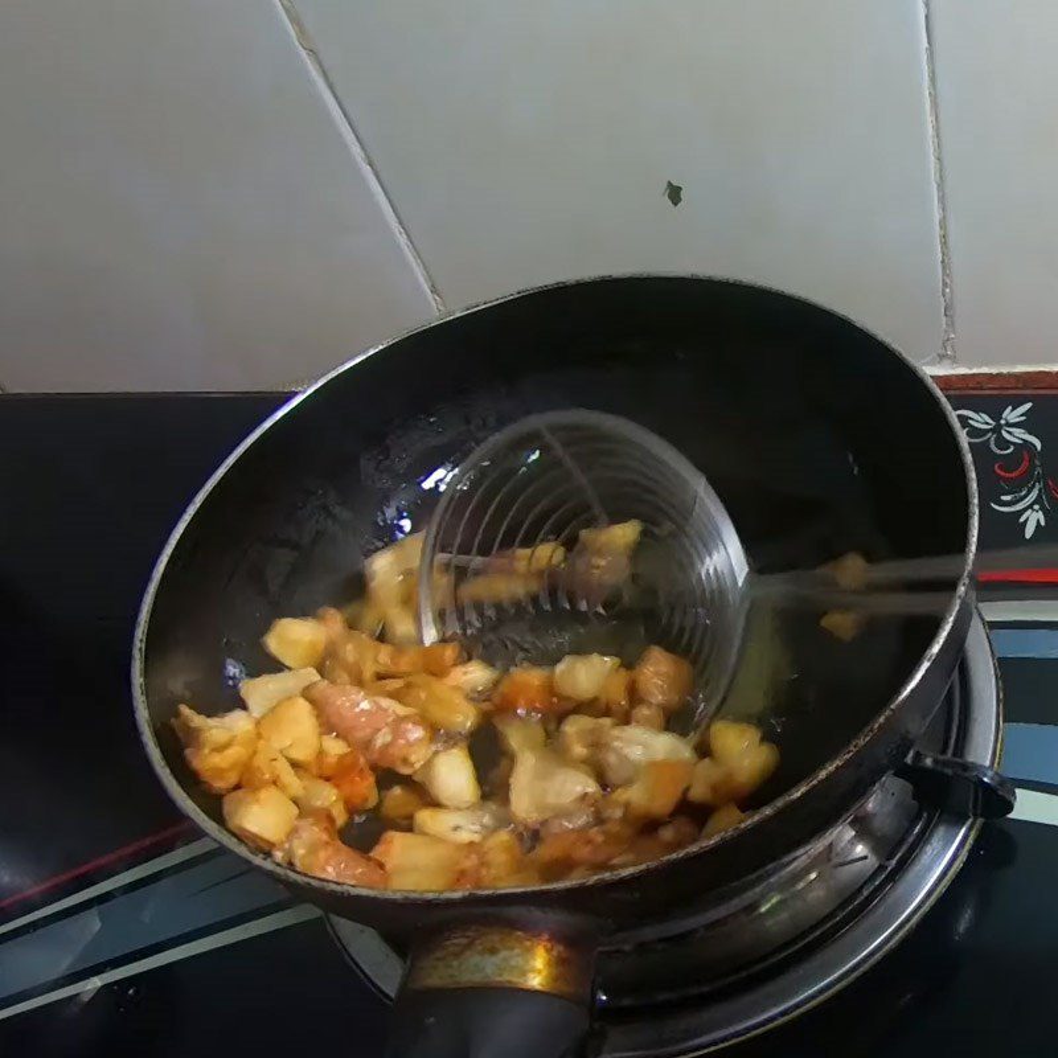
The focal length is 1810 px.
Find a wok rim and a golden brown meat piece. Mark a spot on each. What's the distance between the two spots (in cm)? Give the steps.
Wok rim: pixel (612, 874), depth ≈ 49.0 cm
Golden brown meat piece: pixel (374, 726), depth ≈ 62.0 cm
Gap across the image ≈ 8.0 cm
Depth gap = 62.0 − 49.0 = 13.0 cm
Distance = √(gap across the image² + depth gap²) = √(8.0² + 13.0²) = 15.3 cm
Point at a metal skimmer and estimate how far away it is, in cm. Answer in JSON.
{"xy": [583, 585], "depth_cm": 66.7}
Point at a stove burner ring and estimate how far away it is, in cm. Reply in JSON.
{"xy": [778, 911], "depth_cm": 56.3}
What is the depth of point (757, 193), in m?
0.66
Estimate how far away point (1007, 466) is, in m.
0.65
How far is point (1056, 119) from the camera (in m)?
0.61
